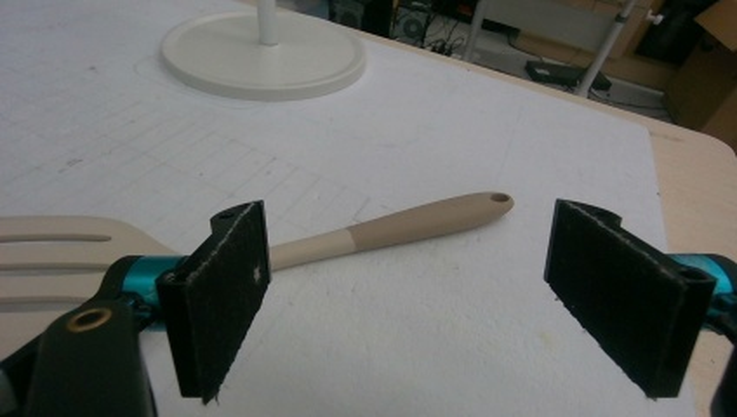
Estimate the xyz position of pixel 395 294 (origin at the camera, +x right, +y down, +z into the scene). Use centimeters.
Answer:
(1.5, 4.7, 20.5)

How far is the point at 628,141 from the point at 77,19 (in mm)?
593

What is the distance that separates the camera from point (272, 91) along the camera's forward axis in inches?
13.03

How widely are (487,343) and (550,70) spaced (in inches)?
89.16

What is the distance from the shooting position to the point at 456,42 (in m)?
2.106

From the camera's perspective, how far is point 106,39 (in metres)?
0.390

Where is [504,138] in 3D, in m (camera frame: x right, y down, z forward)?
(0.121, -0.062, 0.334)

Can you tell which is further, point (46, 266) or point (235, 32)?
point (235, 32)

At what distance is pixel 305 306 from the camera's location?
7.61 inches

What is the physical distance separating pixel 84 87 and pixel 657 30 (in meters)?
2.467

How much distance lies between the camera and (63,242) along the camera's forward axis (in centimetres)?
20.4

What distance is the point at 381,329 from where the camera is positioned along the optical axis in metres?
0.189

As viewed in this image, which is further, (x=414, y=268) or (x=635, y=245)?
(x=414, y=268)

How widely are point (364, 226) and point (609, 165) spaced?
235mm

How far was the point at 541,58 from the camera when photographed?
2268 mm

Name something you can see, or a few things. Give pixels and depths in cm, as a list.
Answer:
- blade [61,252]: 19.9 cm

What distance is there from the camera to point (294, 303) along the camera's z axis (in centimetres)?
19.4

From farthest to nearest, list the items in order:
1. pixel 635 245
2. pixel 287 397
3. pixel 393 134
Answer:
pixel 393 134 → pixel 287 397 → pixel 635 245
